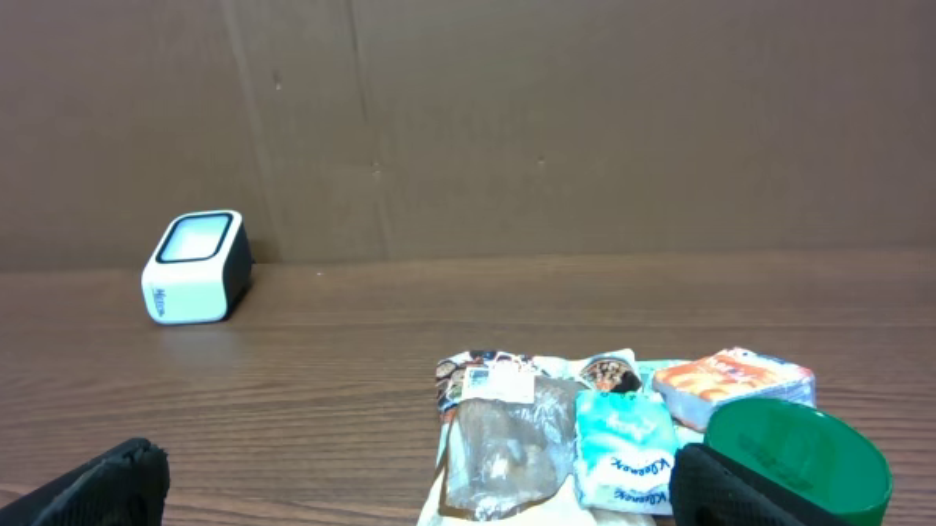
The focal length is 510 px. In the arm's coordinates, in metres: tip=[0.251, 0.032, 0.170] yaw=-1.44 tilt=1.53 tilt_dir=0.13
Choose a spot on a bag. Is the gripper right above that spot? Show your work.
Bag: at (520, 470)
Spot straight below the gripper: below the picture
Error right in the picture ≈ 0.036 m
Error up in the picture ≈ 0.138 m
Picture right, in the arm's axes = (cos(yaw), sin(yaw)) = (cos(-1.44), sin(-1.44)) = (0.130, -0.991)
Picture up, in the arm's axes = (-sin(yaw), cos(yaw)) = (0.991, 0.130)
Move = error right × picture right + error up × picture up = 0.036 × (0.130, -0.991) + 0.138 × (0.991, 0.130) = (0.141, -0.018) m
Target = tip + move = (0.251, 0.032) + (0.141, -0.018) = (0.392, 0.014) m
Distance to move = √(0.141² + (-0.018)²) = 0.142 m
Lined up (within 0.02 m)? 0.142 ≥ 0.02, so no
